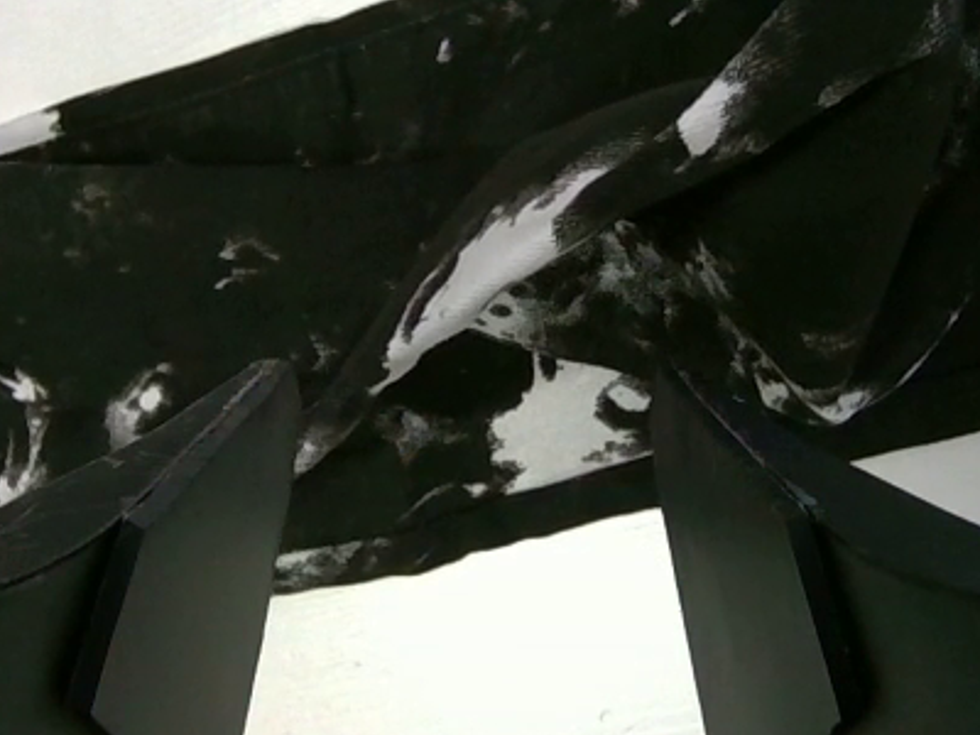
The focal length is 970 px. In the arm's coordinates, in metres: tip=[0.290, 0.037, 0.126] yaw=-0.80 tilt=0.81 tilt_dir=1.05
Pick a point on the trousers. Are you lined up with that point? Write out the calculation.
Trousers: pixel (187, 155)
Spot straight below the gripper: (597, 289)
Offset right in the image ≈ -0.130 m
Offset up in the image ≈ 0.037 m
Image right, in the arm's axes = (cos(yaw), sin(yaw)) = (cos(-0.80), sin(-0.80)) = (0.697, -0.717)
Image up, in the arm's axes = (-sin(yaw), cos(yaw)) = (0.717, 0.697)
Move = offset right × image right + offset up × image up = -0.130 × (0.697, -0.717) + 0.037 × (0.717, 0.697) = (-0.064, 0.119) m
Goal = tip + move = (0.290, 0.037) + (-0.064, 0.119) = (0.226, 0.156) m
Length of the move = √((-0.064)² + 0.119²) = 0.135 m
Lined up (within 0.02 m)? 0.135 ≥ 0.02, so no
